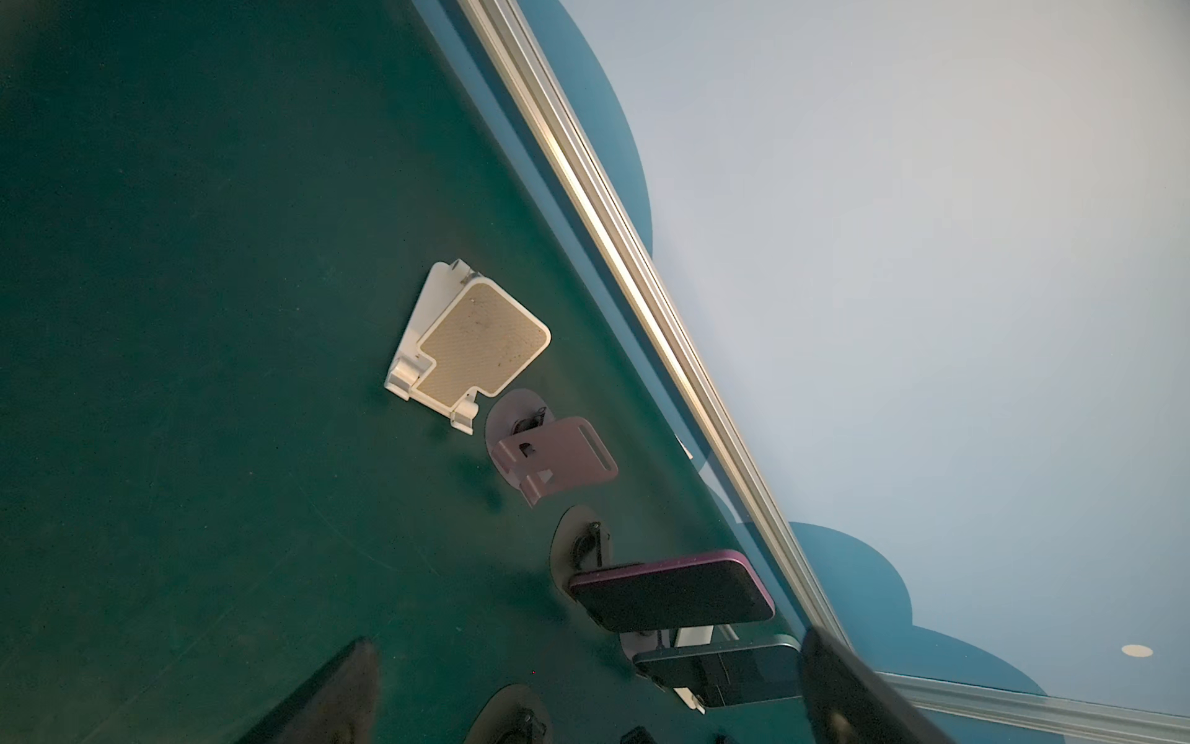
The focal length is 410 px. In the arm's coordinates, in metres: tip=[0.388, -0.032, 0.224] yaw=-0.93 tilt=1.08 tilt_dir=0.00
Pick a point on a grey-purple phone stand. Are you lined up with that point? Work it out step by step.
Grey-purple phone stand: at (547, 453)
Going straight down, the gripper lands at: (288, 605)
Gap right in the image ≈ 0.133 m
Gap up in the image ≈ 0.091 m
Image right, in the arm's axes = (cos(yaw), sin(yaw)) = (cos(-0.93), sin(-0.93)) = (0.598, -0.802)
Image up, in the arm's axes = (-sin(yaw), cos(yaw)) = (0.802, 0.598)
Move = gap right · image right + gap up · image up = 0.133 · (0.598, -0.802) + 0.091 · (0.802, 0.598) = (0.153, -0.052) m
Target = tip + move = (0.388, -0.032) + (0.153, -0.052) = (0.541, -0.084) m
Distance to move = √(0.153² + (-0.052)²) = 0.162 m
Lined up (within 0.02 m)? 0.162 ≥ 0.02, so no
